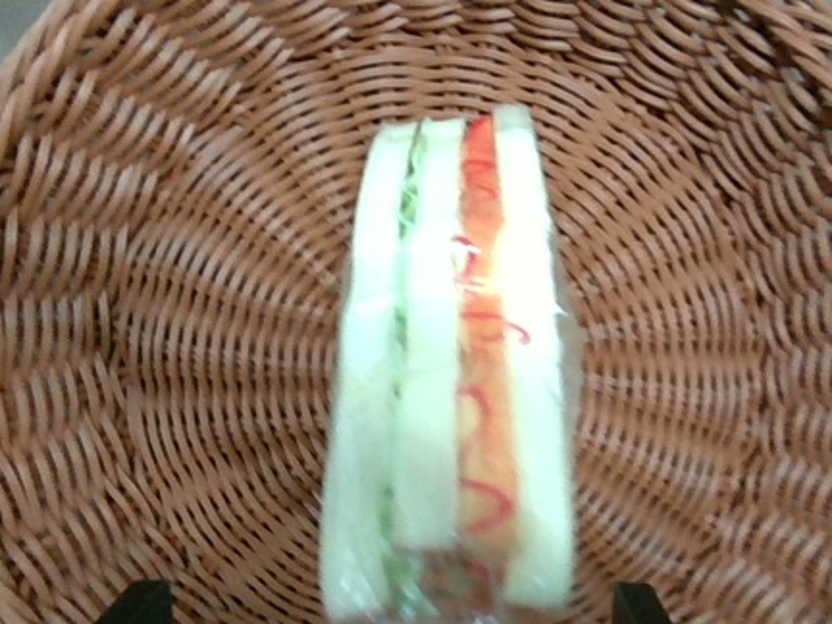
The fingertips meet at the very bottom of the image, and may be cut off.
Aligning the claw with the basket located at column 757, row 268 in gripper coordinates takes 0.112 m right and 0.066 m up.
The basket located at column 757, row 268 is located 0.160 m from the end effector's fingertips.
